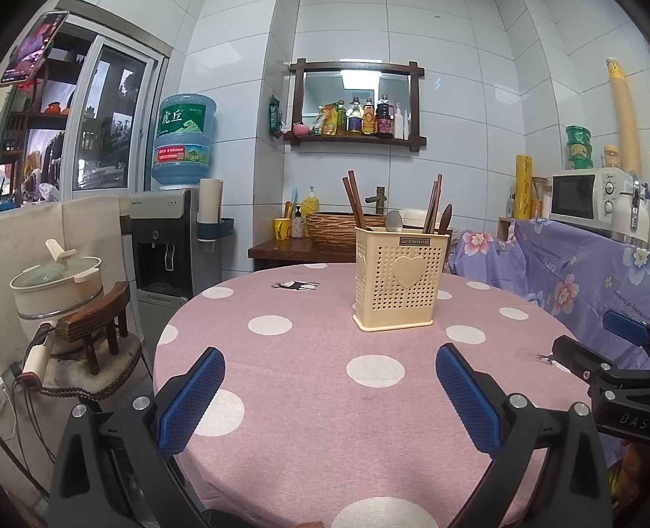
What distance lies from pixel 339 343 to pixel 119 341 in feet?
1.68

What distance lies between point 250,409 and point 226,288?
14.81 inches

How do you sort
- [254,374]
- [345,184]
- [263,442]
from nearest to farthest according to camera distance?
[263,442]
[254,374]
[345,184]

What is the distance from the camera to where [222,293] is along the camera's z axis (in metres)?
0.53

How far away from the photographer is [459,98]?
45.32 inches

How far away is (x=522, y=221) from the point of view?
3.333 ft

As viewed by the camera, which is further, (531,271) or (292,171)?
(292,171)

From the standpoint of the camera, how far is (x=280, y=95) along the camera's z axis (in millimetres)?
1167

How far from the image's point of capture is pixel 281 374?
27.7cm

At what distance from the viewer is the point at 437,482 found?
0.433ft

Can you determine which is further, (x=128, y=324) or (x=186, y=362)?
(x=128, y=324)

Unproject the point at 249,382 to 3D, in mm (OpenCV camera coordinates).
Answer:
(-83, 130, 259)

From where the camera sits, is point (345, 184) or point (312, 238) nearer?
point (345, 184)

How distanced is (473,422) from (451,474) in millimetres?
140

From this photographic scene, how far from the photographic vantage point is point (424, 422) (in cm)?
20.0

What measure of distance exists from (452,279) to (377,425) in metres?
0.59

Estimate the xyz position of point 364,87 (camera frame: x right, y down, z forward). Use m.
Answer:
(0.217, -1.010, 1.237)

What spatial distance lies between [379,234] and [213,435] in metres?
0.31

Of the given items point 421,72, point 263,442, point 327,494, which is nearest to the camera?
point 327,494

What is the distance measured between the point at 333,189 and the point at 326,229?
447 millimetres

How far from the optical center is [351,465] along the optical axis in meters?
0.16

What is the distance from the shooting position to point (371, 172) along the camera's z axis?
1.34m

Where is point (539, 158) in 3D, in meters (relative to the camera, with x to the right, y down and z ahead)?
(1.204, -0.611, 1.015)
